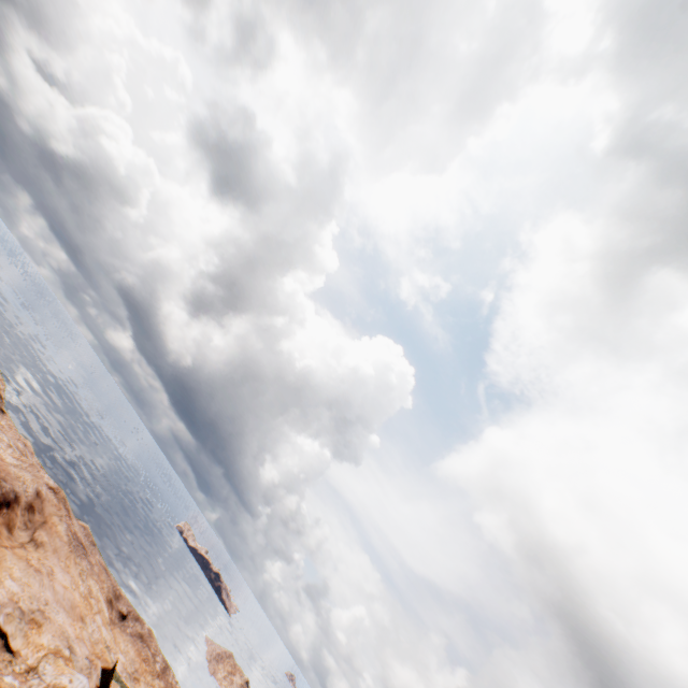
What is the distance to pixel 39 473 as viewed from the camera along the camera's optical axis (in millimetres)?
28016

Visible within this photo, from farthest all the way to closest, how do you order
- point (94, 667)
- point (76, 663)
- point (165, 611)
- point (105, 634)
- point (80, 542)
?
1. point (165, 611)
2. point (80, 542)
3. point (105, 634)
4. point (94, 667)
5. point (76, 663)

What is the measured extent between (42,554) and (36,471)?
6355 mm

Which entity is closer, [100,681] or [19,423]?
[100,681]

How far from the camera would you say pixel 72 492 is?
6975 cm

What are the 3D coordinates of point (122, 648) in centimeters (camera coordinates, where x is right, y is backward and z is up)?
(-2212, -3428, -3037)

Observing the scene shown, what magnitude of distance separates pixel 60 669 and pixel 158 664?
2656 cm

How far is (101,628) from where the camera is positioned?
28.2 meters

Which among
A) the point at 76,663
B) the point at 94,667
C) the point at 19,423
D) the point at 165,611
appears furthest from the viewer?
the point at 165,611

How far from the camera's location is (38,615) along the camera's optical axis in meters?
21.1

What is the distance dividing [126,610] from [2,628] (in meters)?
25.3

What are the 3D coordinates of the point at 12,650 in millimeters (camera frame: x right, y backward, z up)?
(-17941, -18609, -16603)

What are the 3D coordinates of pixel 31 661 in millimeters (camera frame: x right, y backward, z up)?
(-17248, -19000, -17545)

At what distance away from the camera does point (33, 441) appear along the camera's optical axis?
67.1 meters

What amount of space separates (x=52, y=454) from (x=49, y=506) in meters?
58.0

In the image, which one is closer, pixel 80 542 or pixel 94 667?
pixel 94 667

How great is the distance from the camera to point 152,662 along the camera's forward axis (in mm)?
38000

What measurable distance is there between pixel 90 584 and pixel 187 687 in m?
57.1

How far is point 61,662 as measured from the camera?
20797 millimetres

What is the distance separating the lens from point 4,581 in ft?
65.5

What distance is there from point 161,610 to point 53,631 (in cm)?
7303

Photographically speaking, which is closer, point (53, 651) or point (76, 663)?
point (53, 651)

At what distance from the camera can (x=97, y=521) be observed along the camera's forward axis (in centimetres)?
7281
